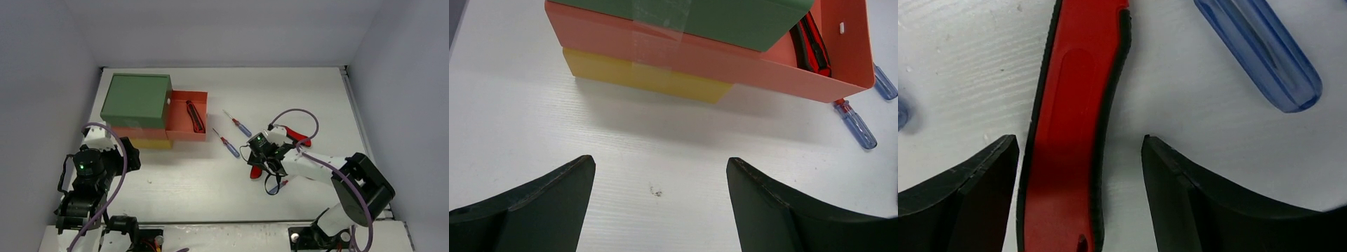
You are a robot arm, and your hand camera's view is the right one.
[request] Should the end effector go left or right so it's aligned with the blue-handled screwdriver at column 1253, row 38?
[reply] right
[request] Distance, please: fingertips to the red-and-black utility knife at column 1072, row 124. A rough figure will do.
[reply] 2 centimetres
